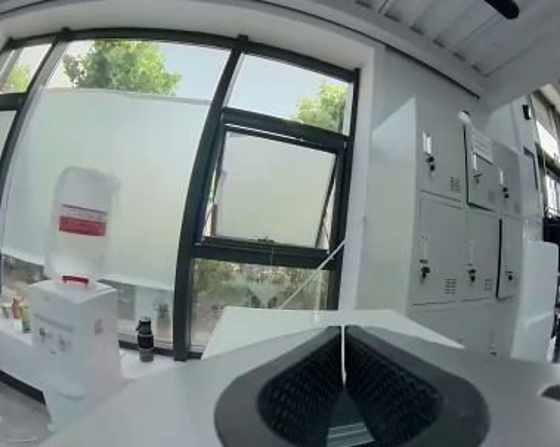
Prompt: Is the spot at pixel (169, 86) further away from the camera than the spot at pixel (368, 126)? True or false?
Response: True.

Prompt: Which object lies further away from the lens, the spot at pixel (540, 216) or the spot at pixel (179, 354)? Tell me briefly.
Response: The spot at pixel (540, 216), I'd say.

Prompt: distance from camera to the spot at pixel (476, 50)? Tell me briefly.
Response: It's 1.17 m away.

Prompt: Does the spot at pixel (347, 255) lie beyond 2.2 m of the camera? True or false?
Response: False.

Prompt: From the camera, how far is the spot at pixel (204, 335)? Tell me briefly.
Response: That's 1.41 m.

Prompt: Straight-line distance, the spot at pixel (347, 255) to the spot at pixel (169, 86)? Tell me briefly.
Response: ~1.73 m

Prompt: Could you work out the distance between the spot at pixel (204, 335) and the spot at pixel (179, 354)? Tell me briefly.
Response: Somewhere around 0.20 m.

